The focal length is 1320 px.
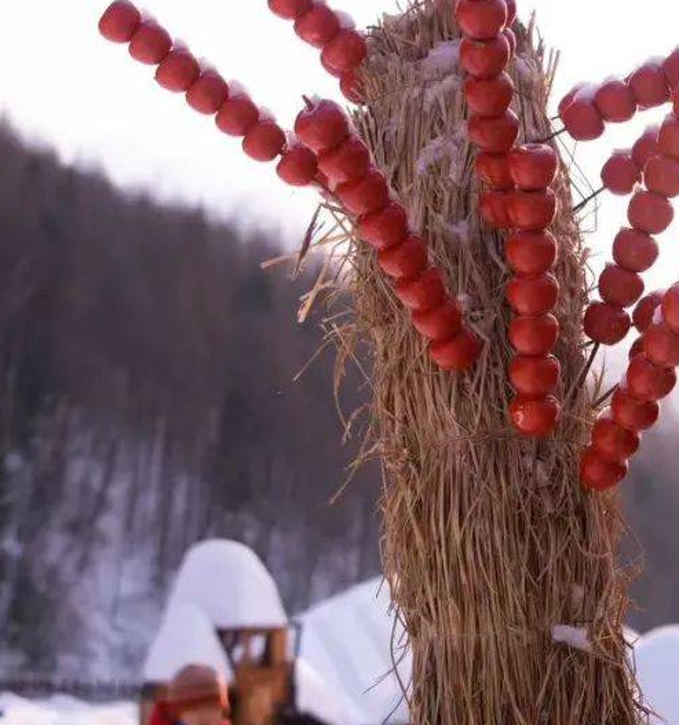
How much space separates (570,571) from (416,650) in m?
0.35

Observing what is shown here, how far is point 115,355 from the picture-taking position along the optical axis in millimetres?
39959

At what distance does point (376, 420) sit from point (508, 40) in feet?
2.64

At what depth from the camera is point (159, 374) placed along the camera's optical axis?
40220 mm

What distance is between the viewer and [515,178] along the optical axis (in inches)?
91.9

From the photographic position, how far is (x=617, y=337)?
2.63 m

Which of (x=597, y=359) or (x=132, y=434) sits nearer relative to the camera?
(x=597, y=359)

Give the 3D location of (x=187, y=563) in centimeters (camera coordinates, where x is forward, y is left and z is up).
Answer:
(1941, 218, -291)

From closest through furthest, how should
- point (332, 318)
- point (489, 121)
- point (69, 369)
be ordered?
point (489, 121) < point (332, 318) < point (69, 369)

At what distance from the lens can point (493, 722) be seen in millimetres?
2434

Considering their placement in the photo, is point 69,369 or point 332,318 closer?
point 332,318

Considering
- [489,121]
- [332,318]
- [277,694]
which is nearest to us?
[489,121]

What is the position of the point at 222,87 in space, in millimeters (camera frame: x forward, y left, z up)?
(2501, 220, 520)

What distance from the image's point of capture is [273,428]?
40176 millimetres

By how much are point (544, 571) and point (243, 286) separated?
40467mm

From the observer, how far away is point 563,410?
255 centimetres

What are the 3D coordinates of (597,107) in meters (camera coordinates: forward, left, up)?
(2.61, -0.51, 0.51)

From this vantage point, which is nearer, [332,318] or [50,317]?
[332,318]

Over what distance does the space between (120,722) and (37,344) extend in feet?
55.2

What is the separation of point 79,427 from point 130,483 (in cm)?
222

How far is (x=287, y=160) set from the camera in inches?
101

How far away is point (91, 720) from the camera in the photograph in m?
23.1

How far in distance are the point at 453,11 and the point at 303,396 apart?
117ft
